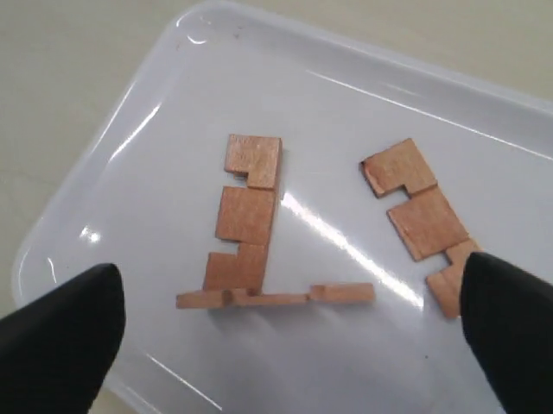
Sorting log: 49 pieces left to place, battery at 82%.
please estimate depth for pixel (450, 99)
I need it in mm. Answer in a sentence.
Pixel (450, 99) has a depth from the camera of 200 millimetres.

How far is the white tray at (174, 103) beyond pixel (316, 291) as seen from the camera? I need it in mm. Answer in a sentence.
How much farther the white tray at (174, 103) is than pixel (316, 291) from the camera: 50 millimetres.

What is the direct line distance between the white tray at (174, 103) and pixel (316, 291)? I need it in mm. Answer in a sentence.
The direct distance between the white tray at (174, 103) and pixel (316, 291) works out to 128 millimetres.

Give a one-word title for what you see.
Blocks

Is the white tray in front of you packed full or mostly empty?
Mostly empty

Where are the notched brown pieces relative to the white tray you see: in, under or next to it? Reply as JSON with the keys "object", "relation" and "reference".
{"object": "notched brown pieces", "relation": "in", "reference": "white tray"}

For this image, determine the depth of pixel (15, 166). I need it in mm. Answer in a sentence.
Pixel (15, 166) appears at a camera distance of 247 millimetres.

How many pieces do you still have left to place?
49 pieces

